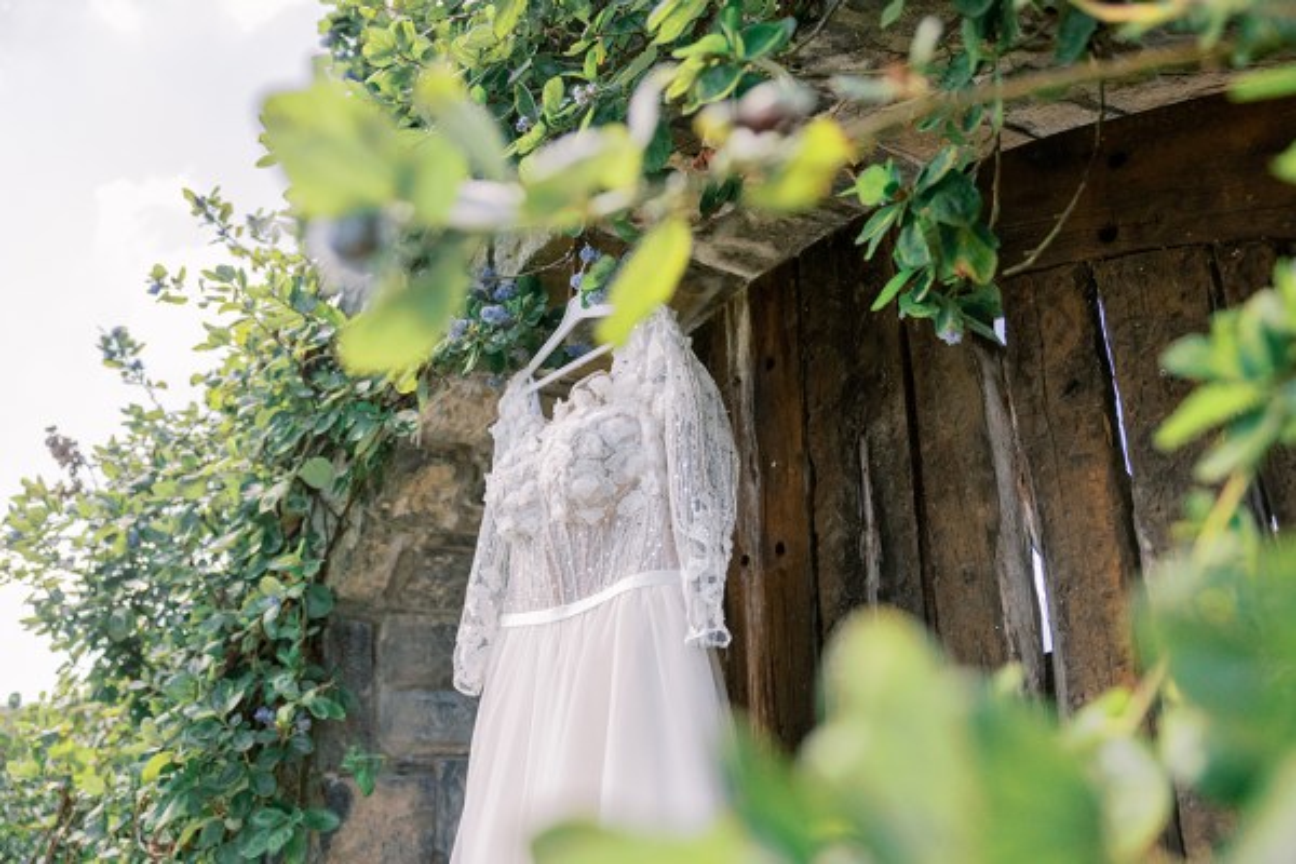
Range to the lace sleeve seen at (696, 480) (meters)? Looks like 2.7 m.
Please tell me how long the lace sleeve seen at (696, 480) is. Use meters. I'd guess 0.5 m.
